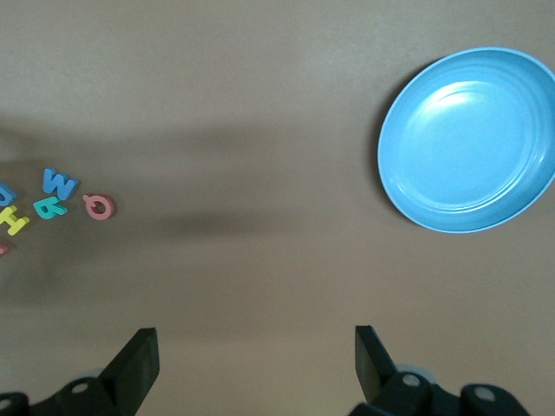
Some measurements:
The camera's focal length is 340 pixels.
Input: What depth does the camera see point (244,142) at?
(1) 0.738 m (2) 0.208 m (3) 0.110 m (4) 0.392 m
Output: 4
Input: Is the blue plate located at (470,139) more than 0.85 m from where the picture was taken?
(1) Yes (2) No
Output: 2
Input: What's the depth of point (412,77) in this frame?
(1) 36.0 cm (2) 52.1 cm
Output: 1
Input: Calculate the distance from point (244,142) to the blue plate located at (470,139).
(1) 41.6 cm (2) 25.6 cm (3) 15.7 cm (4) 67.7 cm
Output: 2
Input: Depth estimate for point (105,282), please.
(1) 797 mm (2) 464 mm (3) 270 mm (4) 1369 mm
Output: 2
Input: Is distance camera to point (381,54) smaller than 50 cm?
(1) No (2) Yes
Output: 2
